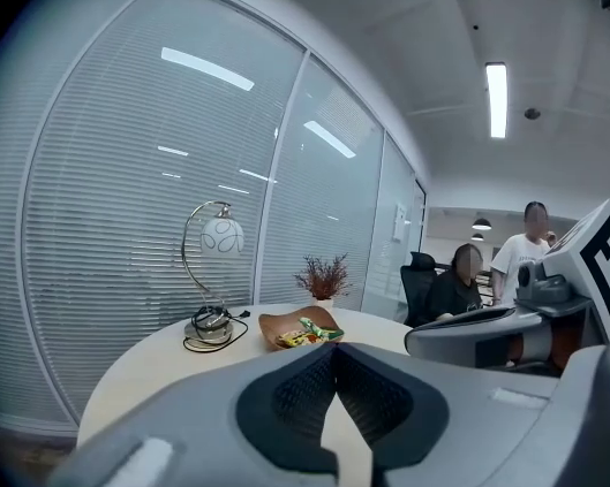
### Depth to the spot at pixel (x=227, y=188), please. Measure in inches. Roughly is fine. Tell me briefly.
The spot at pixel (x=227, y=188) sits 30 inches from the camera.

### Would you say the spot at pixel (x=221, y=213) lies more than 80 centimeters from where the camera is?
no

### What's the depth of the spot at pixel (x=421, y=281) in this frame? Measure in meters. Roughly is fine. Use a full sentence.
The range from the camera to the spot at pixel (x=421, y=281) is 1.30 meters.

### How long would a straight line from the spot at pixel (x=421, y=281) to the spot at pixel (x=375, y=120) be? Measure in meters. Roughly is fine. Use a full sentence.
Taking depth into account, the spot at pixel (x=421, y=281) and the spot at pixel (x=375, y=120) are 1.62 meters apart.

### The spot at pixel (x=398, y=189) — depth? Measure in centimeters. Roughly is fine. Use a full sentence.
In camera coordinates, the spot at pixel (x=398, y=189) has a depth of 189 centimeters.

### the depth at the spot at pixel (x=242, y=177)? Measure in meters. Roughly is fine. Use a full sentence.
The distance from the camera to the spot at pixel (x=242, y=177) is 0.80 meters.

